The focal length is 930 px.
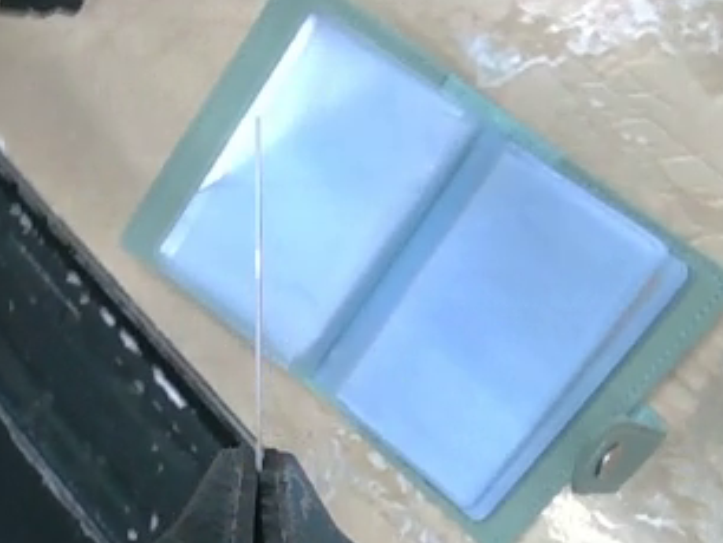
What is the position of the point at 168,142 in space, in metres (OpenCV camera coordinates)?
(-0.068, -0.045, 0.327)

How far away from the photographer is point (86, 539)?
1.078ft

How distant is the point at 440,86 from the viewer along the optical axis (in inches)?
11.19

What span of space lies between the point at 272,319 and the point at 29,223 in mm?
119

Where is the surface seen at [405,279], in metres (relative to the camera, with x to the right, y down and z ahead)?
(0.012, 0.003, 0.281)

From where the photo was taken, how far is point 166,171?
1.069ft

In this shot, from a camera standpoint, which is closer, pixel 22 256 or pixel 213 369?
pixel 213 369

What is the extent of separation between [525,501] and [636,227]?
0.271 ft

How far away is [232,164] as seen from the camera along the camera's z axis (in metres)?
0.313

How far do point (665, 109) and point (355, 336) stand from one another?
0.351 ft

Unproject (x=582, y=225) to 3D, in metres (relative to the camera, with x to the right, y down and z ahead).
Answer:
(0.059, -0.012, 0.261)

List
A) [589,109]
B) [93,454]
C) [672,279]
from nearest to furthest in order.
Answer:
1. [672,279]
2. [589,109]
3. [93,454]

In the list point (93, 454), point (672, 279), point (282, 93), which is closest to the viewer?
point (672, 279)

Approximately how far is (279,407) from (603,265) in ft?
0.375

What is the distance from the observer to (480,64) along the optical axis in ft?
0.934

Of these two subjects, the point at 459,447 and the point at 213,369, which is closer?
the point at 459,447

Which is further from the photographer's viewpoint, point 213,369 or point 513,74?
point 213,369

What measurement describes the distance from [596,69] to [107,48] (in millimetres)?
173

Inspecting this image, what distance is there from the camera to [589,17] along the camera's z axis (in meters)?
0.273

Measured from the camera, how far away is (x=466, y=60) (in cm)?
28.6

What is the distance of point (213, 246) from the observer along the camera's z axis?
315 mm

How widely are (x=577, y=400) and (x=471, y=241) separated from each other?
54mm

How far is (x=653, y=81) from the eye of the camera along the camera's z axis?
10.46 inches
